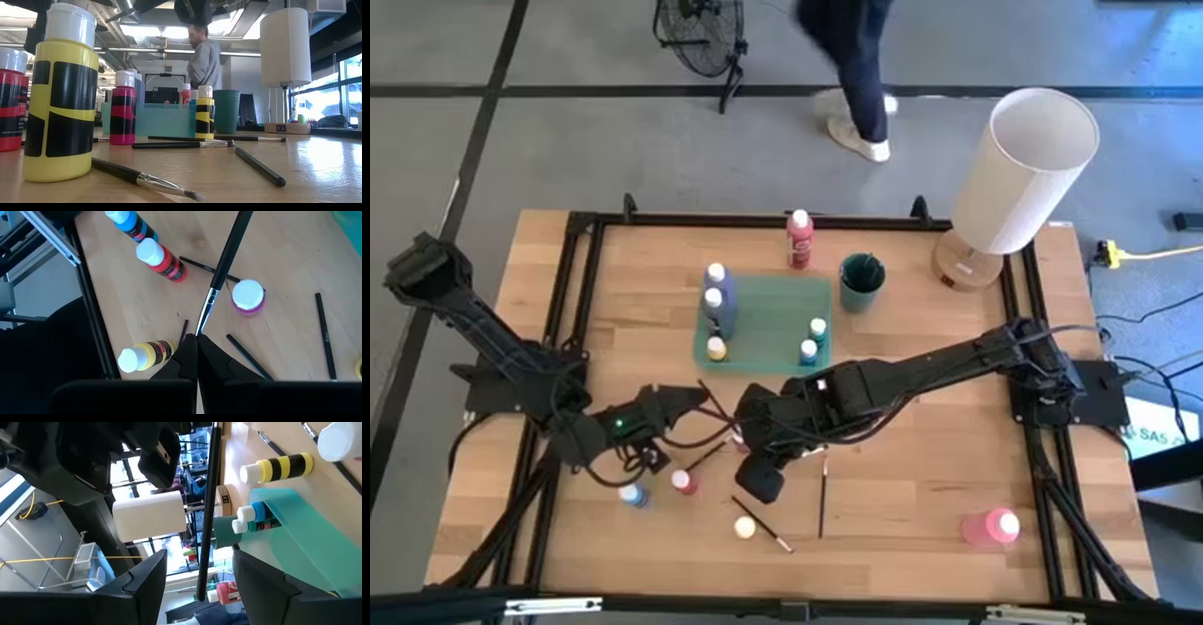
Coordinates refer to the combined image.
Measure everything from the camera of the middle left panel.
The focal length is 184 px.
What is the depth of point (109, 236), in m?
0.360
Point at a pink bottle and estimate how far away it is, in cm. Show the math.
Position in the image: (248, 297)
Endpoints: (231, 296), (264, 296)
Size in the image = 264 - 231 = 33 px
Actual size ≈ 2.8 cm
Distance from the camera = focal length · actual size / size in the image = 184 · 2.8 / 33 = 15.6 cm
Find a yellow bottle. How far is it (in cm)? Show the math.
Position in the image: (144, 355)
Endpoints: (143, 342), (148, 368)
Size in the image = √((148 - 143)² + (368 - 342)²) = 26 px
Actual size ≈ 3.1 cm
Distance from the camera = focal length · actual size / size in the image = 184 · 3.1 / 26 = 21.9 cm
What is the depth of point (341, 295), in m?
0.221
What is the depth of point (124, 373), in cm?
32.4
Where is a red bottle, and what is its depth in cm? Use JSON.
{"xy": [159, 259], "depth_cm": 21.9}
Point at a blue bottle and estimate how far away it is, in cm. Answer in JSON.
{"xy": [129, 225], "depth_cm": 25.5}
